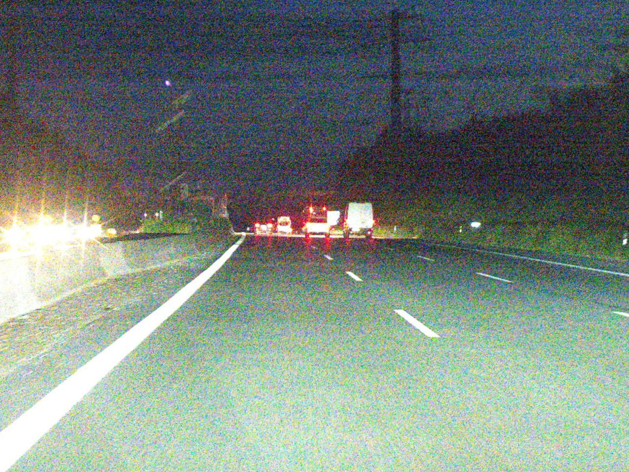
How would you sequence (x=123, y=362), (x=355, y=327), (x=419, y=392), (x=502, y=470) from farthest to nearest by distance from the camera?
1. (x=355, y=327)
2. (x=123, y=362)
3. (x=419, y=392)
4. (x=502, y=470)

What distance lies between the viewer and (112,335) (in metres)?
19.7

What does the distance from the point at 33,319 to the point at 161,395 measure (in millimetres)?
9838

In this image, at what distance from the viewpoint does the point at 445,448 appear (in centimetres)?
1076

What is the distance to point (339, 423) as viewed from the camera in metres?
11.7

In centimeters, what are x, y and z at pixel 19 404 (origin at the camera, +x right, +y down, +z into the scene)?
(-228, 129, 1280)

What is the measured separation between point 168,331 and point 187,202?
5353 centimetres

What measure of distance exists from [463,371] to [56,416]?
5150 mm

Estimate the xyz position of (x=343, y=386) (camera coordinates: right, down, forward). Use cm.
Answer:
(26, 130, 1448)

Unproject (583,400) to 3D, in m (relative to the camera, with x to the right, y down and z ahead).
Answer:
(2.23, 1.35, 13.75)

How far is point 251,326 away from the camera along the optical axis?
865 inches

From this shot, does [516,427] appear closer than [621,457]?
No

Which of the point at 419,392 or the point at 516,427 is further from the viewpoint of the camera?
the point at 419,392

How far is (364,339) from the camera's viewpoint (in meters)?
19.8

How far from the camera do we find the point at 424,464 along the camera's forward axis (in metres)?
10.1

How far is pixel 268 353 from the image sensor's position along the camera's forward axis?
17563 mm

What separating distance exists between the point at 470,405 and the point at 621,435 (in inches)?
76.1

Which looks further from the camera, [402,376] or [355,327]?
[355,327]

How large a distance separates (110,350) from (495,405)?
590 cm

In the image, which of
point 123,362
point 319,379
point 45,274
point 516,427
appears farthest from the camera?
point 45,274

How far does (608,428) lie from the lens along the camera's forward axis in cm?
1197

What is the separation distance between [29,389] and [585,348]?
738 cm

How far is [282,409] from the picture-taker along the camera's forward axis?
12654mm
